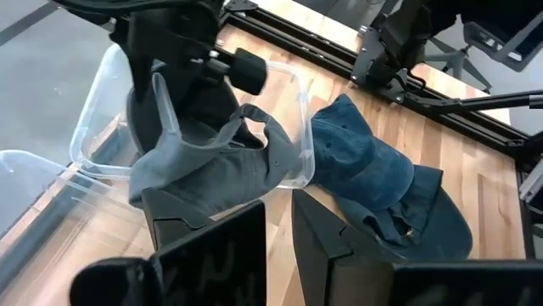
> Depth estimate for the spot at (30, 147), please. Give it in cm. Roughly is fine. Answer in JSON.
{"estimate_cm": 122}
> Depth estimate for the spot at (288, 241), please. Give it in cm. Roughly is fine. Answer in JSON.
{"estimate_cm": 6}
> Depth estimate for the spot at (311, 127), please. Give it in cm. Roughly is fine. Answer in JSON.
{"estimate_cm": 51}
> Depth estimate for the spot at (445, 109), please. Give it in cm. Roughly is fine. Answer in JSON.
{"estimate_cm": 61}
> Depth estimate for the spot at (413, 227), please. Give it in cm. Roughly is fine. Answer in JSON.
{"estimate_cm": 46}
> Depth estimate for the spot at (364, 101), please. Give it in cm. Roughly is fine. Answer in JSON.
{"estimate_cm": 62}
